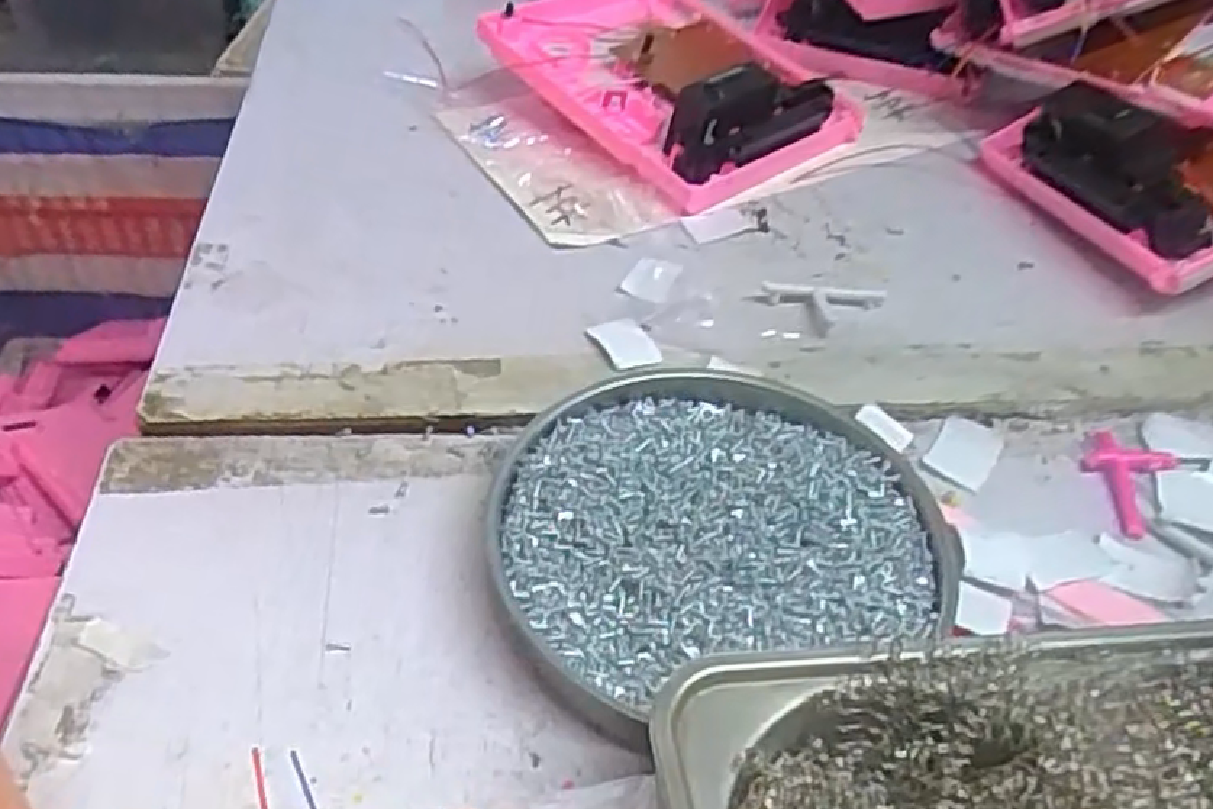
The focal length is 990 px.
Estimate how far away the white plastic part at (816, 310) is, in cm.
40.2
